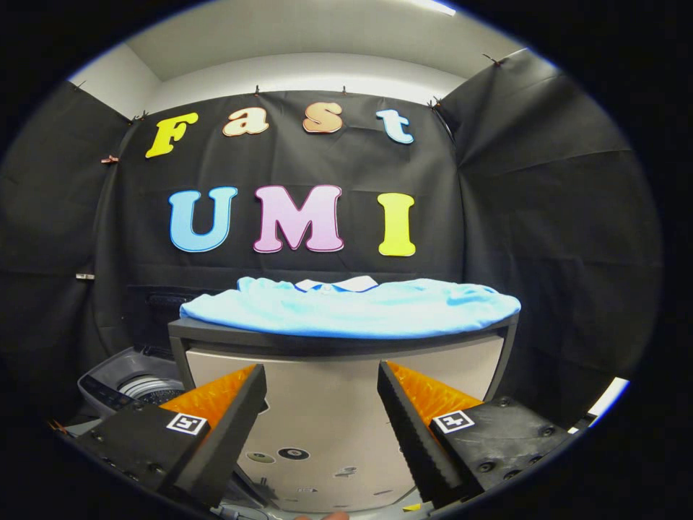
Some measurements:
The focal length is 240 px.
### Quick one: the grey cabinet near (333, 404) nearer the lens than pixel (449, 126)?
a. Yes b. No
a

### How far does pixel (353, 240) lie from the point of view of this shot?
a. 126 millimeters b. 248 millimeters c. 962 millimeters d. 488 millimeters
c

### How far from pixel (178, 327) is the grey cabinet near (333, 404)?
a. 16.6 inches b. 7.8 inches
b

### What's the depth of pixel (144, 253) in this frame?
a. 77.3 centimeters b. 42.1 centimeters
a

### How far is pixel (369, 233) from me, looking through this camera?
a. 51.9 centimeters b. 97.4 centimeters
b

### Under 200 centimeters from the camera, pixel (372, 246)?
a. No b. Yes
b

